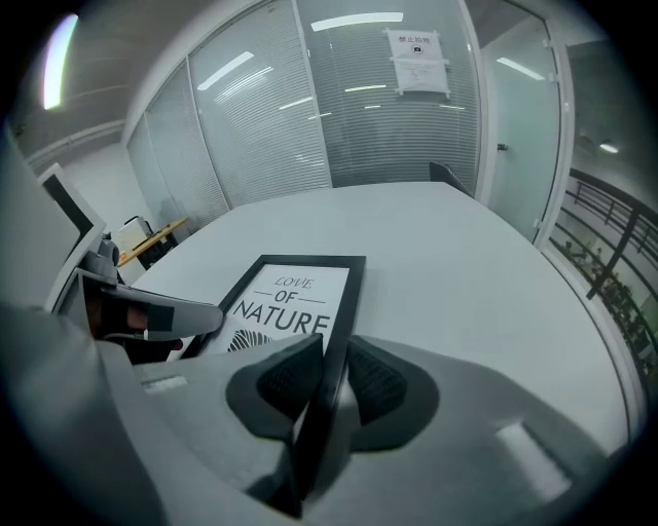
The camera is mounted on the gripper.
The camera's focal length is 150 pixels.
distance to the spot at pixel [340, 154] minus distance to the spot at pixel [224, 331]:
0.854 metres.
the spot at pixel [457, 151] vs the spot at pixel [459, 243] nearer camera:
The spot at pixel [459, 243].
the spot at pixel [375, 235] z-depth:
0.262 metres.
